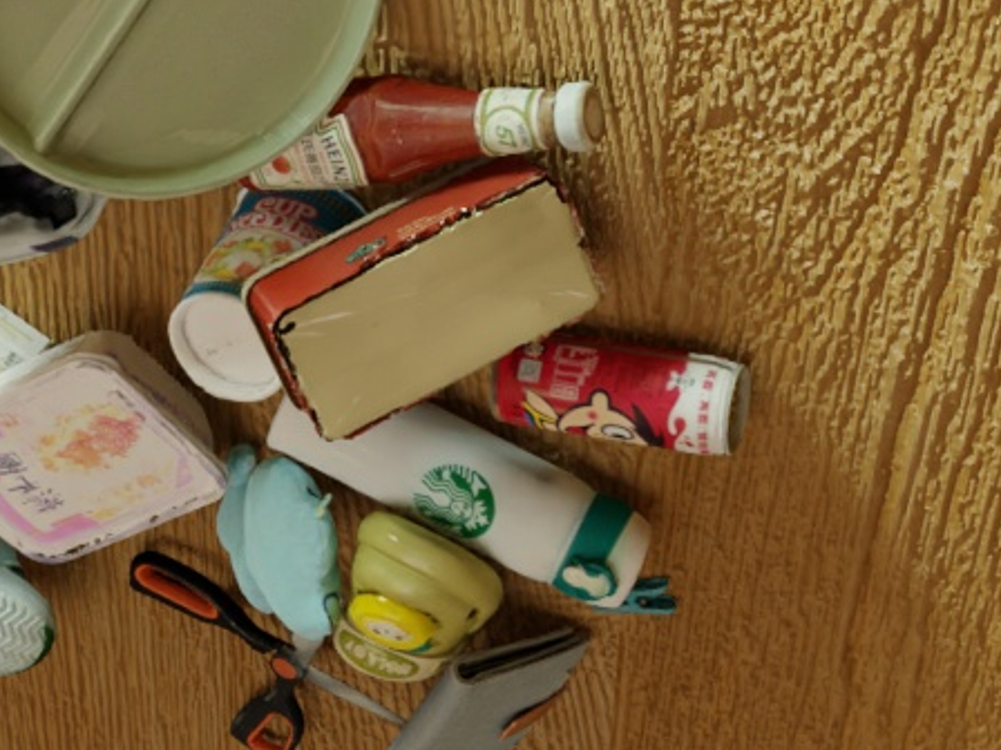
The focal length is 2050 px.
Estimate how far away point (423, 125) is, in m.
1.028
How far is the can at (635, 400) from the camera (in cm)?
111.0
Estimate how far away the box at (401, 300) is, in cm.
104.7
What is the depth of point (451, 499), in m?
1.143
